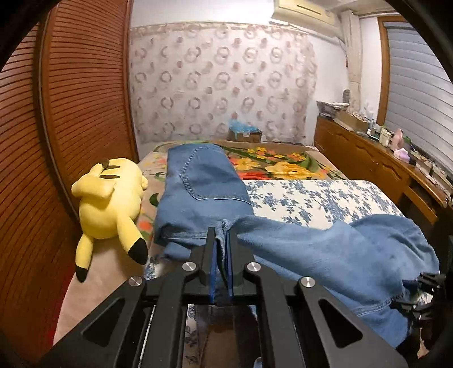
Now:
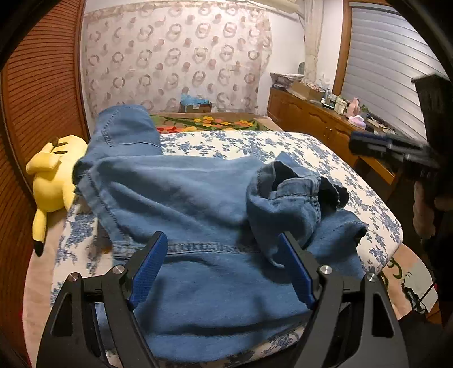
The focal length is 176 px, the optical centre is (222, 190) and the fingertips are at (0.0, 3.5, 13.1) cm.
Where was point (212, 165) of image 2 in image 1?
[323, 238]
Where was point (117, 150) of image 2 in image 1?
[207, 206]
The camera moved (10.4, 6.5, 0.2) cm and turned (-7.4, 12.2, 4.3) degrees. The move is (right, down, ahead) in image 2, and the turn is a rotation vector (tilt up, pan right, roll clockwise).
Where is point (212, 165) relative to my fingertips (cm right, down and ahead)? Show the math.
In image 1: (323, 238)
Lens distortion: too large to triangulate
Depth by eye ≈ 24.0 cm
Right of the camera = (x − centre x) × depth / focal length = (212 − 222) × 24.0 / 176 = -1.4 cm
Down from the camera = (y − centre y) × depth / focal length = (165 − 190) × 24.0 / 176 = -3.4 cm
Offset = (right, down, depth) − fingertips = (-1.4, -3.4, 24.0) − (0.0, 3.5, 13.1) = (-1.4, -6.9, 10.9) cm
If I closed now, would that point be between the fingertips? no
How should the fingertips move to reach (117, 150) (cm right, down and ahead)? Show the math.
In image 1: (207, 206)
Lens distortion: too large to triangulate
Depth by eye ≈ 25.8 cm
Right of the camera ≈ -17.9 cm
Down from the camera ≈ -6.9 cm
Offset = (right, down, depth) − fingertips = (-17.9, -6.9, 25.8) − (0.0, 3.5, 13.1) = (-17.9, -10.4, 12.7) cm
If I closed now, would that point be between the fingertips? no
